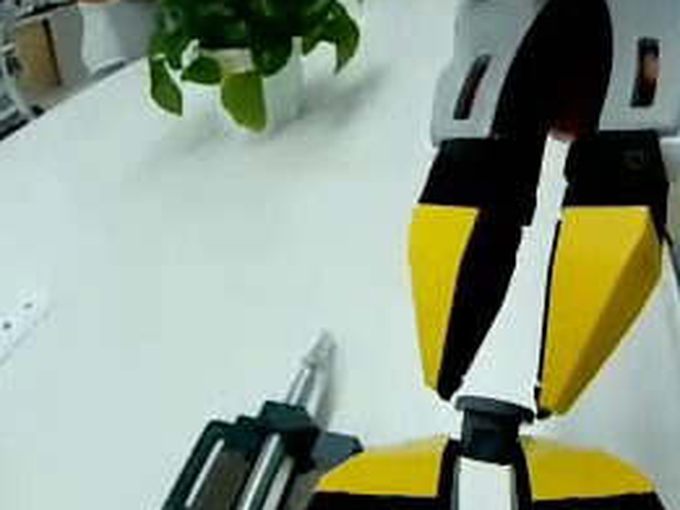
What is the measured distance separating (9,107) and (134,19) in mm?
1752

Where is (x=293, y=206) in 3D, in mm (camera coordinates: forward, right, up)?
(599, -52, 52)

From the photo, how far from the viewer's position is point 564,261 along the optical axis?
0.374ft

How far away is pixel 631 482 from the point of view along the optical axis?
8.0cm

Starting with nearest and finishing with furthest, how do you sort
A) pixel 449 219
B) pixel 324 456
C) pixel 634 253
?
1. pixel 634 253
2. pixel 449 219
3. pixel 324 456

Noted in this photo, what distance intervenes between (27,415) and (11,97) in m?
3.086

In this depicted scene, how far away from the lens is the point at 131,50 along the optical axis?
1.637m

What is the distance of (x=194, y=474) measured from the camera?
0.325 metres

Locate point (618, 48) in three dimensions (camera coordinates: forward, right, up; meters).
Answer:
(0.126, 0.073, 0.056)

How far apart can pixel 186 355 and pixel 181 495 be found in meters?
0.135

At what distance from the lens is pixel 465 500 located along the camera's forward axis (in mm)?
287

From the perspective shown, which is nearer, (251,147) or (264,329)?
(264,329)

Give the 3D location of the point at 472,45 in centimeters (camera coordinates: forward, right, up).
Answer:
(16.2, 4.0, 6.6)

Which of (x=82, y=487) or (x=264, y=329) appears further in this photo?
(x=264, y=329)

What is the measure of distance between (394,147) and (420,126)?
73 mm

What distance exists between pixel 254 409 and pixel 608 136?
1.030 ft

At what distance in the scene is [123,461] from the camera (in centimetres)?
34.5

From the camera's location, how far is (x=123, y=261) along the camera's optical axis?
55.6 cm

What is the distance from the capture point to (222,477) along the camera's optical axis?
0.298 meters

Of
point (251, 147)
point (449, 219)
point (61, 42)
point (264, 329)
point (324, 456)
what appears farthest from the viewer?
point (61, 42)

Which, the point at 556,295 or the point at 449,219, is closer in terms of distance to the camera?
the point at 556,295

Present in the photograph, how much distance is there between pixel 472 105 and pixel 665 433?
0.857 ft

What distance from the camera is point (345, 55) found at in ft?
2.542
